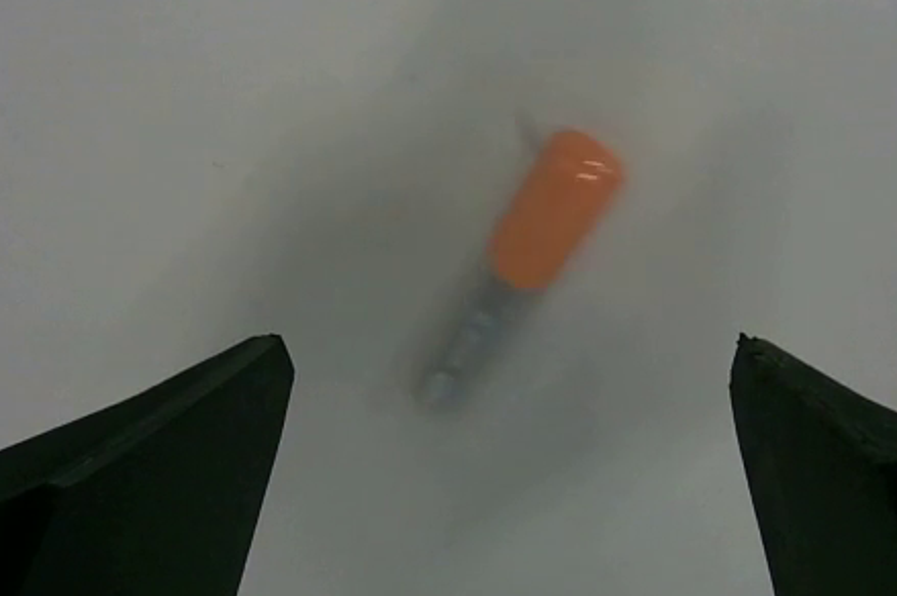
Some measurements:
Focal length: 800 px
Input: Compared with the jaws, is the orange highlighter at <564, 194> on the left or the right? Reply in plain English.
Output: Right.
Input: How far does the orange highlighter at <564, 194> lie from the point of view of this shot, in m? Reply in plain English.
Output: Roughly 0.22 m from the viewpoint.
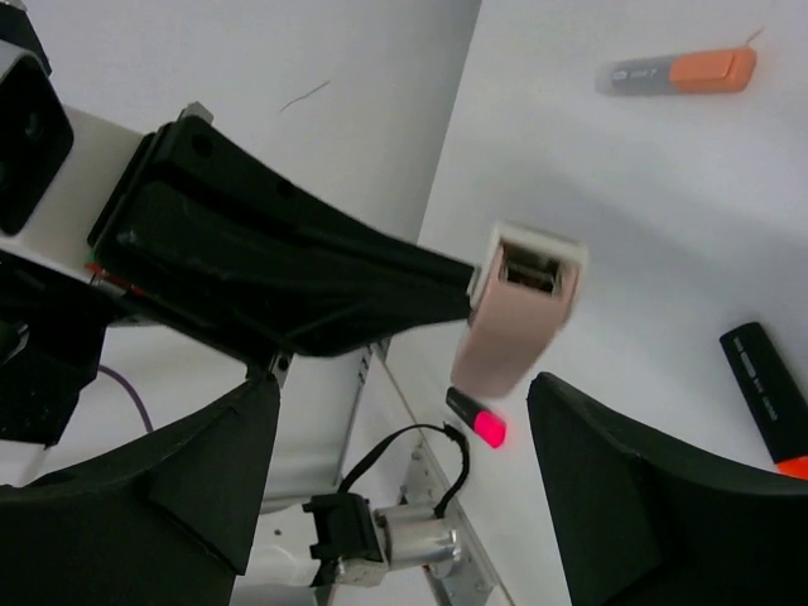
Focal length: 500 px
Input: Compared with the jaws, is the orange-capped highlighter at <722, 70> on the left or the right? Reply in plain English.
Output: Right.
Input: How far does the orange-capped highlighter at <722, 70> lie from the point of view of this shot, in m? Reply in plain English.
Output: Roughly 0.28 m from the viewpoint.
